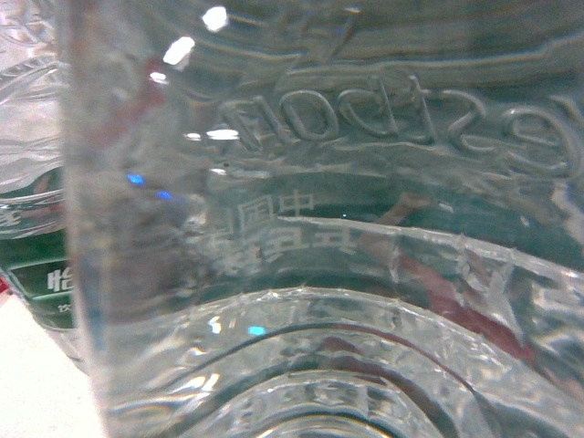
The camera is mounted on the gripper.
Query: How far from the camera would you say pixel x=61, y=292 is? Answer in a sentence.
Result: Pixel x=61, y=292 lies at roughly 0.144 m from the camera.
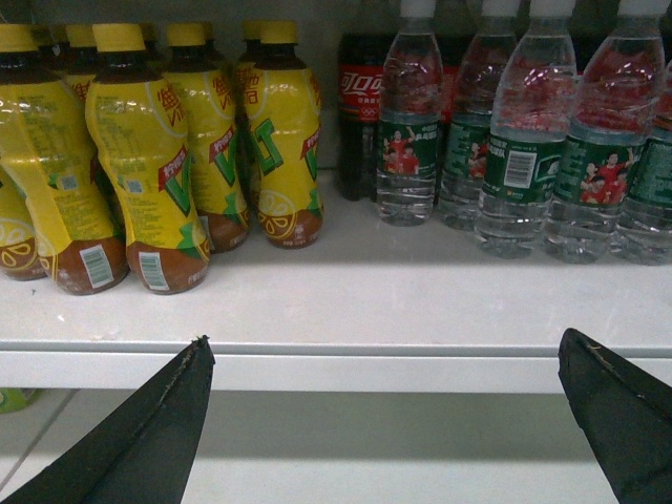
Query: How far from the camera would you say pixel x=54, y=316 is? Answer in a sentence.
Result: Pixel x=54, y=316 lies at roughly 0.332 m from the camera.
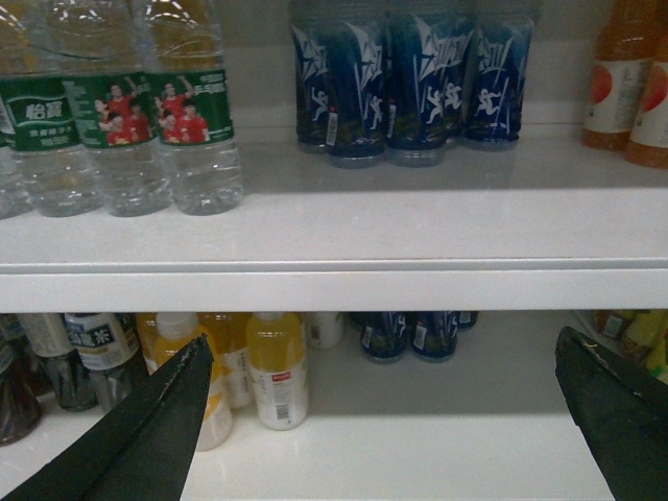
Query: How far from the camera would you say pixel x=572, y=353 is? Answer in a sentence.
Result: Pixel x=572, y=353 lies at roughly 0.093 m from the camera.
